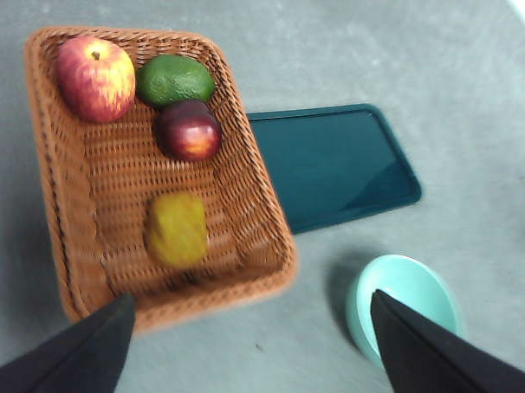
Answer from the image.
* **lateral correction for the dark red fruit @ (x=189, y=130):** Left
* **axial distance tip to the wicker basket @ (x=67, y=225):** 17.4 cm
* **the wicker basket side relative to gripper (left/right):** Left
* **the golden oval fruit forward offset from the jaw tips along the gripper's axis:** 20.3 cm
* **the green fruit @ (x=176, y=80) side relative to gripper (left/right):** Left
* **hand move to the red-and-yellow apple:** 14.1 cm to the left; 5.7 cm up; 26.5 cm forward
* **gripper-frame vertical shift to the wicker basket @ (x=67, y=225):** 4.8 cm down
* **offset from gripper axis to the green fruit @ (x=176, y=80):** 8.0 cm to the left; 5.3 cm up
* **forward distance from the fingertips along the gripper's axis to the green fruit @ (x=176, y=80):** 31.5 cm
